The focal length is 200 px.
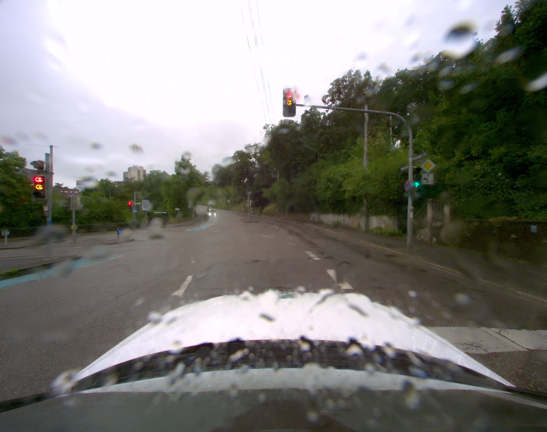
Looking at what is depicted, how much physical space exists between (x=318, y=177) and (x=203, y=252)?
18402mm

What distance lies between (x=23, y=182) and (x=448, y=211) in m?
36.6

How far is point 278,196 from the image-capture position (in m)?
37.1

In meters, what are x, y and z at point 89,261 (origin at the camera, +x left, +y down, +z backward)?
(7.00, 1.72, -7.63)

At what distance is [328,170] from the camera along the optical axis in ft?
64.8

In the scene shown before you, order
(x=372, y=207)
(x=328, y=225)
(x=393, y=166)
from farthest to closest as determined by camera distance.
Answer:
(x=328, y=225)
(x=372, y=207)
(x=393, y=166)

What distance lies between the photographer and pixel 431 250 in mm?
7705

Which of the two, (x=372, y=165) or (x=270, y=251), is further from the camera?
(x=372, y=165)

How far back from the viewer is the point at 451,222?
835 centimetres

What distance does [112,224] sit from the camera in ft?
80.6

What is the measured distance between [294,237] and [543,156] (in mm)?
9996

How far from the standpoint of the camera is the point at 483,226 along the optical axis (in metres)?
7.11

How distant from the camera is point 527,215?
593 centimetres

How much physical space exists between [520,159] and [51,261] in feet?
52.5

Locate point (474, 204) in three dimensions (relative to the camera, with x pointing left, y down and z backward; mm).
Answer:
(-7114, -369, -7388)

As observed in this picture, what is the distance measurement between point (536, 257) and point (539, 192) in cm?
204

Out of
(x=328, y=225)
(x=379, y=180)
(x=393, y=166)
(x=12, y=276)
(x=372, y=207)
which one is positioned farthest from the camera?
(x=328, y=225)

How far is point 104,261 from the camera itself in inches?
296

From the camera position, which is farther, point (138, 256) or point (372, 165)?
point (372, 165)

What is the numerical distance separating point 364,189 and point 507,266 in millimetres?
9663

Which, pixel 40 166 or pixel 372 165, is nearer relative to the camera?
pixel 40 166

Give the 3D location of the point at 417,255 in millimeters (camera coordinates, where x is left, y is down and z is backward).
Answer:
(-4758, 1363, -6958)

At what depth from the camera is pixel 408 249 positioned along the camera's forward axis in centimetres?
806
